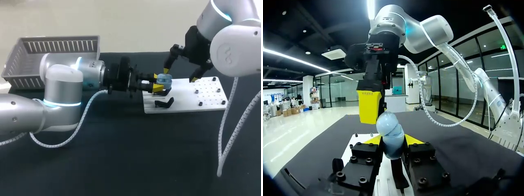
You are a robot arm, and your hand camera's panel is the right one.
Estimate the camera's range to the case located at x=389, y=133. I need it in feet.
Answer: 0.3
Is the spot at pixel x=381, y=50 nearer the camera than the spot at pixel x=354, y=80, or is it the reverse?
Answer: spot at pixel x=381, y=50
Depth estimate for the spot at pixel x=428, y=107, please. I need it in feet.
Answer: 8.9
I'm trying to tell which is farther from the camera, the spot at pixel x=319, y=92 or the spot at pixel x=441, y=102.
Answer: spot at pixel x=319, y=92
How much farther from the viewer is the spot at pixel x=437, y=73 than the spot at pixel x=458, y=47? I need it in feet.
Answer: 5.0
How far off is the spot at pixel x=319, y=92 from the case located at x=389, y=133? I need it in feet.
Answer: 21.3
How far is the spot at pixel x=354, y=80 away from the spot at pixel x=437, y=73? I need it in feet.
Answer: 13.8
